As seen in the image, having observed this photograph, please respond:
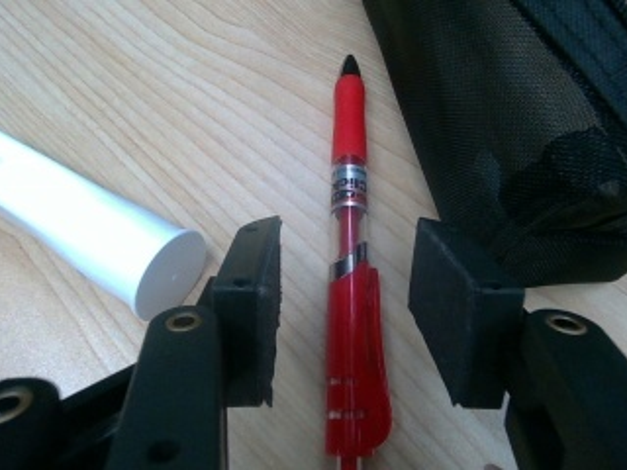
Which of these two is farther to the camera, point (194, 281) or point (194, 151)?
point (194, 151)

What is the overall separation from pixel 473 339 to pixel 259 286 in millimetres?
36

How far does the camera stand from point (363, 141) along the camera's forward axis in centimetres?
14.0

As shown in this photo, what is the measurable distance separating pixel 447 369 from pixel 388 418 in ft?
0.058

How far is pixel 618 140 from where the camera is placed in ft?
0.241

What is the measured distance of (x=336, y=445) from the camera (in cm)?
8.4

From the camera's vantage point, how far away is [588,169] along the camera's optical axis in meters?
0.076

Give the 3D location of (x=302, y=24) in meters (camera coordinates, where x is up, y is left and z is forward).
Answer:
(0.092, 0.005, 0.186)

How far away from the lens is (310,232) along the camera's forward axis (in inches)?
5.29

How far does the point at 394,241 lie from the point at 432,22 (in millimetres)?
61

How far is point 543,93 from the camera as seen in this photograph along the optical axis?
80 mm

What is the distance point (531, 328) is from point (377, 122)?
0.355 feet

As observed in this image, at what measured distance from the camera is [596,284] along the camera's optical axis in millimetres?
127

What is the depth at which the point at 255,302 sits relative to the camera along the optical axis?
7.0cm

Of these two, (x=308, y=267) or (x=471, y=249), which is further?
(x=308, y=267)

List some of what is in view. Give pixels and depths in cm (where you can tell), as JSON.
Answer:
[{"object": "red pen", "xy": [347, 196], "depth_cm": 12.2}, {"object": "white tube", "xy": [67, 214], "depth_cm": 11.2}, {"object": "black mesh zip pouch", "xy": [526, 126]}]

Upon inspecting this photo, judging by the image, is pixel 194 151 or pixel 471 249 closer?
pixel 471 249

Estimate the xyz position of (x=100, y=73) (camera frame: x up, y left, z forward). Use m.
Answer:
(0.065, 0.086, 0.169)
